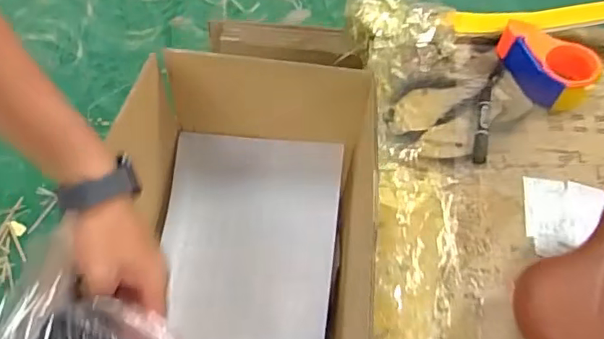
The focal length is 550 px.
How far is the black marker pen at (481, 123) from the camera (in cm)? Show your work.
Edges: (486, 84), (478, 164)
Physical size across the view ≈ 12.7 cm
Size in pixels = √((486 - 478)² + (164 - 84)²) = 80 px
Distance from the camera = focal length · physical size / size in pixels = 550 · 12.7 / 80 = 87.3 cm
